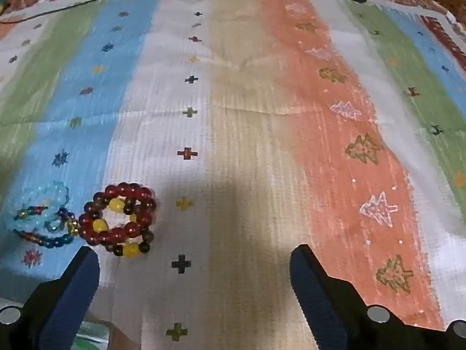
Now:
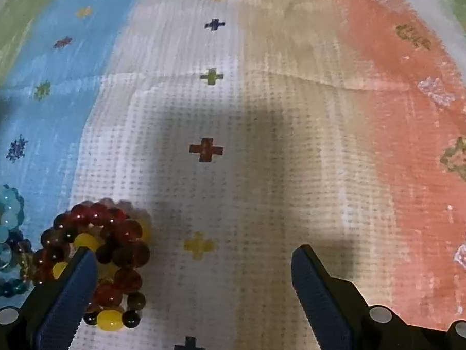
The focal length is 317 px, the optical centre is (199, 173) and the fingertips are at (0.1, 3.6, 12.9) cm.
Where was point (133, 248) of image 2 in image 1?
[145, 207]
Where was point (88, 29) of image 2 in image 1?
[103, 82]
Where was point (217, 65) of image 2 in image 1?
[193, 105]
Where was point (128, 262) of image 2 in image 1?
[143, 214]
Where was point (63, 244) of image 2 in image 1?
[100, 209]
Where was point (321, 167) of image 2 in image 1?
[257, 158]
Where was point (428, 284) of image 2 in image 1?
[339, 226]
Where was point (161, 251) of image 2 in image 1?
[161, 209]
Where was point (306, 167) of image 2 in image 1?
[248, 159]
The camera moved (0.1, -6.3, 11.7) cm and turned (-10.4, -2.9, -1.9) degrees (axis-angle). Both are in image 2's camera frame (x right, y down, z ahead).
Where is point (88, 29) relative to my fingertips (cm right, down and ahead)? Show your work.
Same point in image 1: (103, 82)
Lens distortion: too large to triangulate
Depth: about 26.5 cm
Right of the camera: about -10.5 cm
Down from the camera: about -13.6 cm
From the fingertips = (right, down, depth) - fingertips = (-10.5, -13.6, 26.5) - (0.1, 3.6, 12.9) = (-10.6, -17.2, 13.6) cm
Between the fingers? no
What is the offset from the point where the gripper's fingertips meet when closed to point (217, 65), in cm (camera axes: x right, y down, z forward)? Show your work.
Same point in image 1: (193, 105)
Lens distortion: too large to triangulate
Depth: about 22.2 cm
Right of the camera: about 1.2 cm
Down from the camera: about -7.8 cm
From the fingertips = (right, down, depth) - fingertips = (1.2, -7.8, 22.2) - (0.1, 3.6, 12.9) = (1.1, -11.4, 9.3) cm
Between the fingers? no
